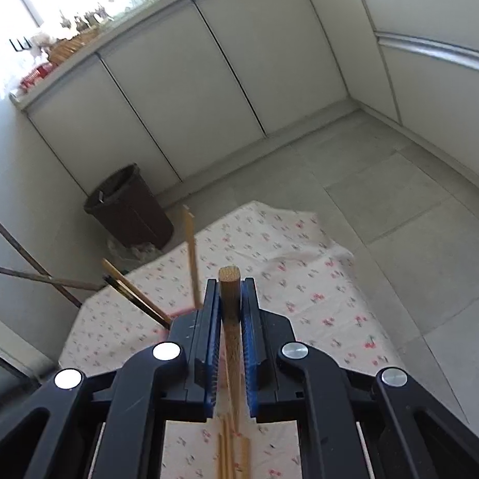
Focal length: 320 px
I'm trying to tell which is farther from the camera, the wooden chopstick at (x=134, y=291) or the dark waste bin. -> The farther one is the dark waste bin.
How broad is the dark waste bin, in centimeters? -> Around 21.5 cm across.
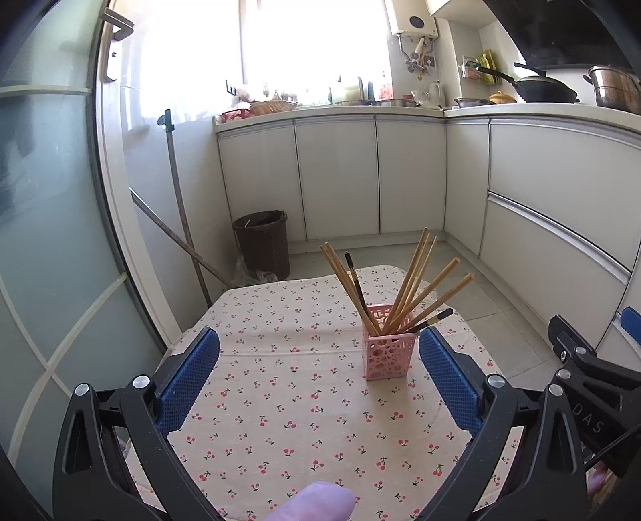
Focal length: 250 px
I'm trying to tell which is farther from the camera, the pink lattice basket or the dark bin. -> The farther one is the dark bin.
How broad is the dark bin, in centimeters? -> Around 22.0 cm across.
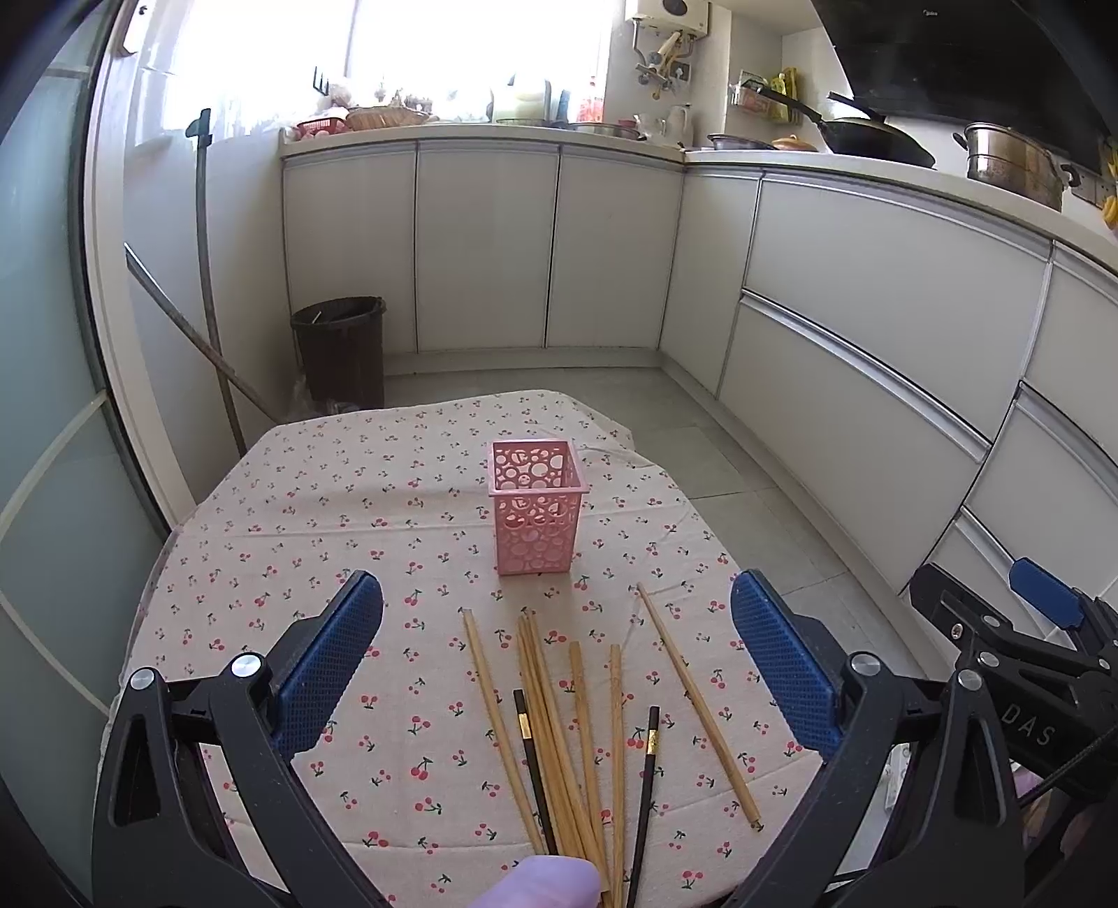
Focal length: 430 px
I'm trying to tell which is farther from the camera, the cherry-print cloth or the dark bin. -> The farther one is the dark bin.
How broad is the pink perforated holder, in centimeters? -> Around 6.9 cm across.
